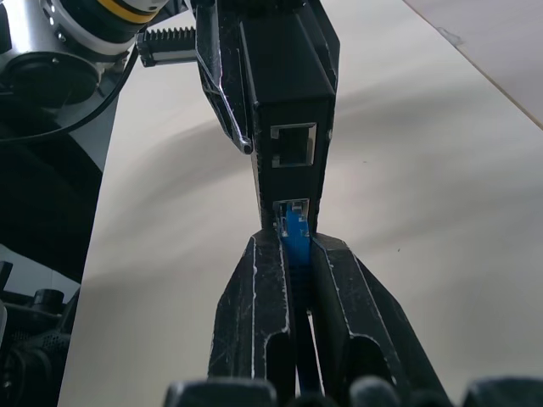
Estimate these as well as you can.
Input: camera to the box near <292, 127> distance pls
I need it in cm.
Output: About 7.8 cm.
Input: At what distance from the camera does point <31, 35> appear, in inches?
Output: Depth: 8.2 in.
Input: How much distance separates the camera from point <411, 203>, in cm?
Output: Maybe 22.5 cm.
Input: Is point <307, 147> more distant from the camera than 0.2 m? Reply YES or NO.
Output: NO.
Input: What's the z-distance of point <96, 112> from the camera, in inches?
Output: 11.3 in, roughly.
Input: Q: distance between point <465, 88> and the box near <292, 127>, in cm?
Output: Best guess: 26.5 cm.
